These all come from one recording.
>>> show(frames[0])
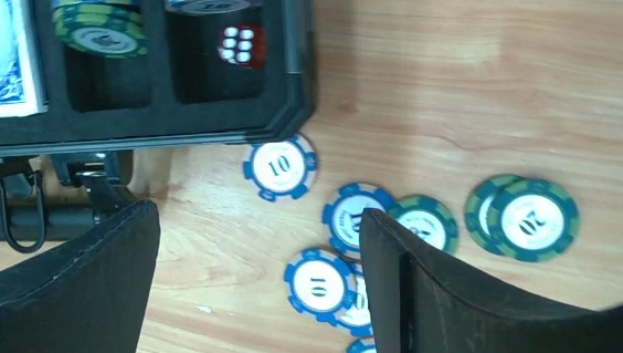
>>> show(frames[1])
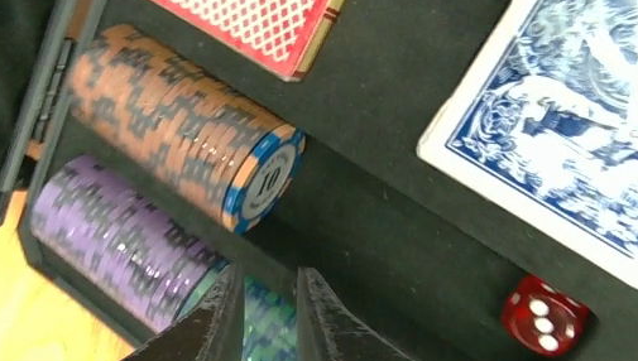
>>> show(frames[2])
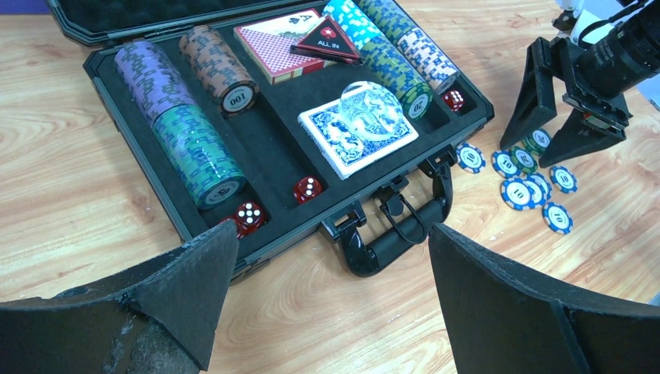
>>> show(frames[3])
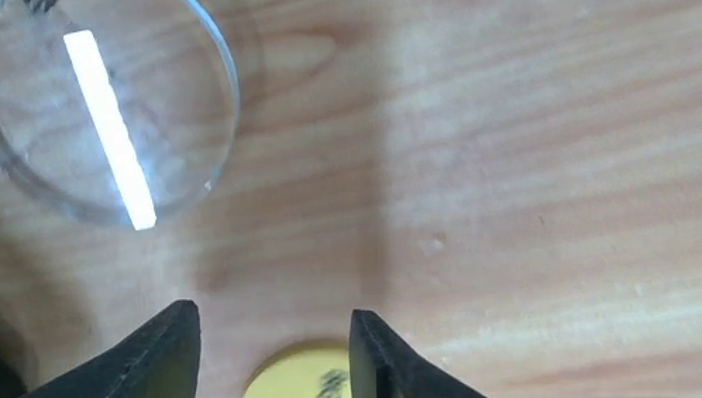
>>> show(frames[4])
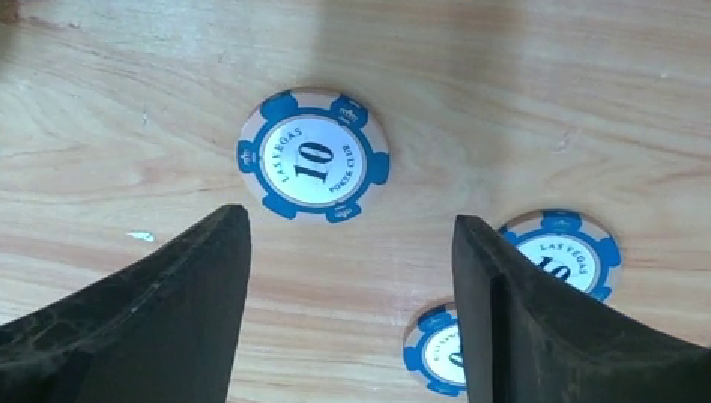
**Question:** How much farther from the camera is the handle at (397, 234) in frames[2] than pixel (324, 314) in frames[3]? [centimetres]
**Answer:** 13.3 centimeters.

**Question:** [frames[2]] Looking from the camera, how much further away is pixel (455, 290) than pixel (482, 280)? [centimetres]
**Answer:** 2.0 centimeters.

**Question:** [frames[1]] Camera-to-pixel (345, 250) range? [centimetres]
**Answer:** 19.2 centimeters.

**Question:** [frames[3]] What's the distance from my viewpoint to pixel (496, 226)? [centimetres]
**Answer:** 15.5 centimeters.

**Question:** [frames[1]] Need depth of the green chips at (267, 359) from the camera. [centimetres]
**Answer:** 16.8 centimeters.

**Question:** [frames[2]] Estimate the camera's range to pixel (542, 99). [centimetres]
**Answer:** 34.5 centimeters.

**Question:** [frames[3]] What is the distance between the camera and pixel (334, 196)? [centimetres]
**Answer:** 14.7 centimeters.

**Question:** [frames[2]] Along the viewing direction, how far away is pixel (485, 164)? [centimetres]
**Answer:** 39.2 centimeters.

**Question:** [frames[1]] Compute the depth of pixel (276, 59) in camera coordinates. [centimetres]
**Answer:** 16.0 centimeters.

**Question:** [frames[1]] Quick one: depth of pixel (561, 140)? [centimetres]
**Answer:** 14.1 centimeters.

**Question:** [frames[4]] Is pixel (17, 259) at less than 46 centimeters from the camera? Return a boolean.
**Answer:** True

